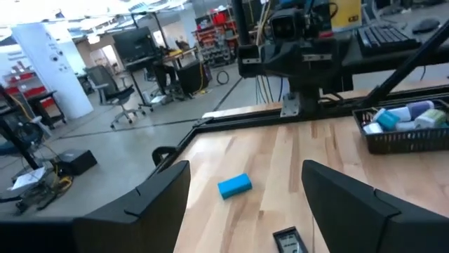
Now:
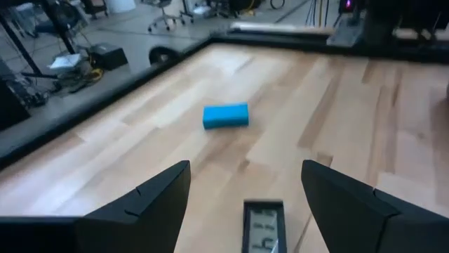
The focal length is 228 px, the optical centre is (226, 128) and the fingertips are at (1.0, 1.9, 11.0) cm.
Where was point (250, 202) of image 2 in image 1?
[277, 234]
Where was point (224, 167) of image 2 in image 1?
[248, 220]
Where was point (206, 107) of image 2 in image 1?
[219, 183]
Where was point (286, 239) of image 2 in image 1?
[306, 248]
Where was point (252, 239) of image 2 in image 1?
out of view
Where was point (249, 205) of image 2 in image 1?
[276, 236]
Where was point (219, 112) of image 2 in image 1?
[229, 184]
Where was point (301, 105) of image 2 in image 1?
[280, 164]
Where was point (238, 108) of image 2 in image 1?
[241, 177]
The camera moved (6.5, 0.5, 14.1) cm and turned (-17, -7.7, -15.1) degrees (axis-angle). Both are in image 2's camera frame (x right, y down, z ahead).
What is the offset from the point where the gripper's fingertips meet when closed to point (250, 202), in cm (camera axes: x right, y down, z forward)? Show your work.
Match in image 1: (277, 234)
Lens distortion: small
Without the rotation = (277, 234) rotated by (17, 7.7, 15.1) degrees = (284, 175)
Parallax in x = 284 - 250 = 34 px
Pixels from centre = 284 - 226 = 58 px
Depth = (focal length * move right - pixels from centre * move ahead) / parallax = (228 * 6.5 - 58 * 14.1) / 34 = (1482 - 817.8) / 34 = 664.2 / 34 = 19.5 cm
Right of the camera = (x - centre x) * depth / focal length = (250 - 226) * 19.5 / 228 = 2.1 cm
Down from the camera = (y - centre y) * depth / focal length = (202 - 128) * 19.5 / 228 = 6.3 cm
From the fingertips = (right, down, depth) - fingertips = (2.1, 6.3, 19.5) - (1.0, 1.9, 11.0) = (1.1, 4.4, 8.5) cm
Between the fingers? no
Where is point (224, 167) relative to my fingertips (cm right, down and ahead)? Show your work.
Match in image 1: (248, 220)
Lens distortion: small
Without the rotation = (248, 220) rotated by (17, 7.7, 15.1) degrees = (262, 156)
Parallax in x = 262 - 224 = 38 px
Pixels from centre = 262 - 226 = 36 px
Depth = (focal length * move right - pixels from centre * move ahead) / parallax = (228 * 6.5 - 36 * 14.1) / 38 = (1482 - 507.6) / 38 = 974.4 / 38 = 25.6 cm
Right of the camera = (x - centre x) * depth / focal length = (224 - 226) * 25.6 / 228 = -0.2 cm
Down from the camera = (y - centre y) * depth / focal length = (167 - 128) * 25.6 / 228 = 4.4 cm
From the fingertips = (right, down, depth) - fingertips = (-0.2, 4.4, 25.6) - (1.0, 1.9, 11.0) = (-1.2, 2.5, 14.6) cm
Between the fingers? no
